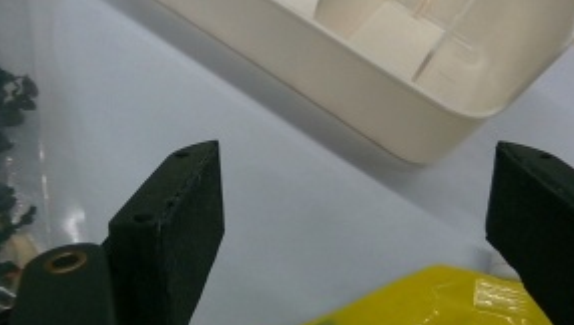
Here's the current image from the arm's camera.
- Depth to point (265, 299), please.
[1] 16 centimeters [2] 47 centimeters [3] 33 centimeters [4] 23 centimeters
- 1
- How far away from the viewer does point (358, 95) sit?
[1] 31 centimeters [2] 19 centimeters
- 2
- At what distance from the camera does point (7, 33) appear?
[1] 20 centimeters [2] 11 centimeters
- 1
